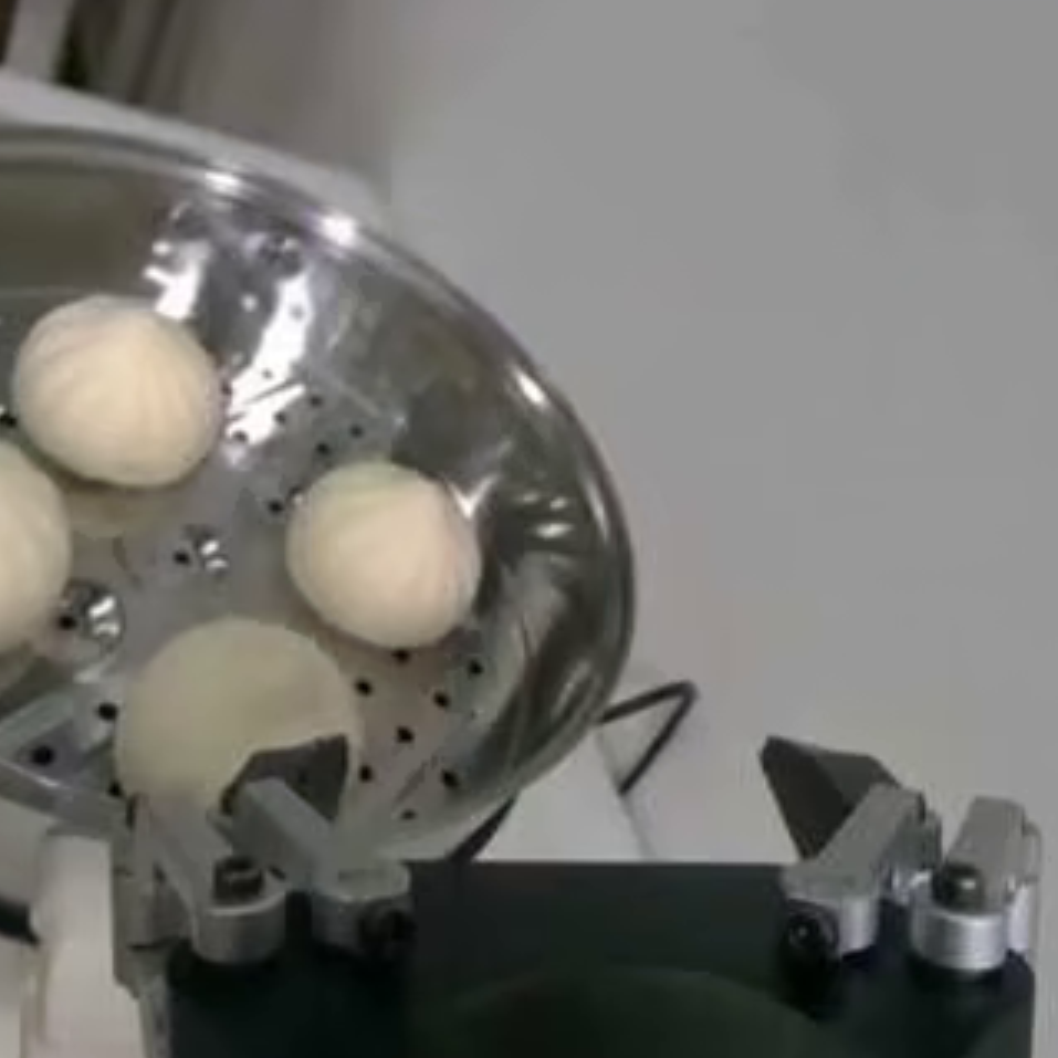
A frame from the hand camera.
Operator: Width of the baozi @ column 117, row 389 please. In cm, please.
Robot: A gripper closing on the baozi @ column 117, row 389 needs an opening of about 7.4 cm.
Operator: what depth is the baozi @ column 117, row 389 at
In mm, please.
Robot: From where the picture was taken, the baozi @ column 117, row 389 is about 385 mm away.
